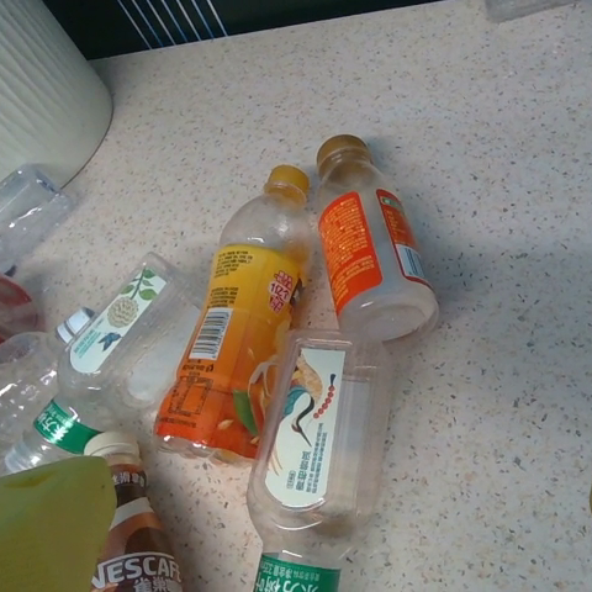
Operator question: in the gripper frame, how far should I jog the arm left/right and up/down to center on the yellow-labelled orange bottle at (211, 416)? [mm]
It's 71 millimetres left and 93 millimetres down in the gripper's frame.

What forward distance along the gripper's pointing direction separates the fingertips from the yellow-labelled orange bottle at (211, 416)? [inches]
5.1 inches forward.

